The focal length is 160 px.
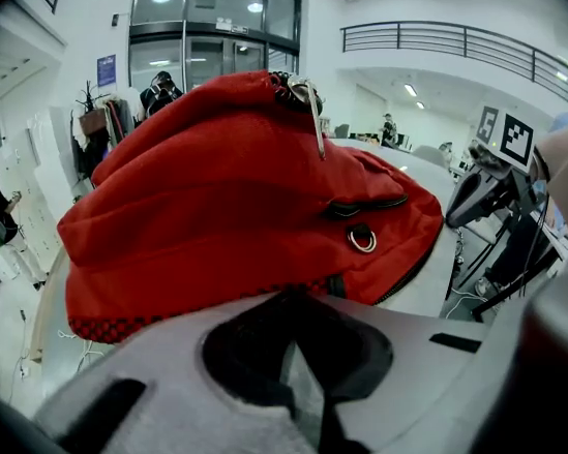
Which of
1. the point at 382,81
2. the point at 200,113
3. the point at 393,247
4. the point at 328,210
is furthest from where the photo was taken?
the point at 382,81

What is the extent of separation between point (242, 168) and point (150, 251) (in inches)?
2.95

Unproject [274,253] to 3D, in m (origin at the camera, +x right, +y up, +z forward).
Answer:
(-0.006, -0.017, 0.099)

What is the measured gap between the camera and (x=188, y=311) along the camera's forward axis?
0.264 ft

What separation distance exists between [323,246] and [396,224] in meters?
0.12

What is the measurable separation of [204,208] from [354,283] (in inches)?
4.32

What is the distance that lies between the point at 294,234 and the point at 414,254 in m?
0.12

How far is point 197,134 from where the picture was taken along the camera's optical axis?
79mm

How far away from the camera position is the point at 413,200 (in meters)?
0.19

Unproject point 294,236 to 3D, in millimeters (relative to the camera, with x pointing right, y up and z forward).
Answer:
(7, -6, 103)

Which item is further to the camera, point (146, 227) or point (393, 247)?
point (393, 247)

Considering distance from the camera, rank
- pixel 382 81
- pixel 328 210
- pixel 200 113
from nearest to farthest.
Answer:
pixel 200 113, pixel 328 210, pixel 382 81

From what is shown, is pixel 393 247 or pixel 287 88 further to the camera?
pixel 393 247

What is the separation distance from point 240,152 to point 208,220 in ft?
0.14

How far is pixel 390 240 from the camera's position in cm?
14.2

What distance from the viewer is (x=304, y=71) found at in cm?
261.0

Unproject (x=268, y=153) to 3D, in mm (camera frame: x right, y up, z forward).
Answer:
(-9, 41, 83)

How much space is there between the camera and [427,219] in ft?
0.52

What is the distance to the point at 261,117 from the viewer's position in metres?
0.07

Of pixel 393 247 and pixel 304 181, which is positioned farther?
pixel 393 247

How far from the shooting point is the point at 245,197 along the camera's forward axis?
0.08m

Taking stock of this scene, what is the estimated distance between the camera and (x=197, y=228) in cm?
8.4

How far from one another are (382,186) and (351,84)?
5.70m
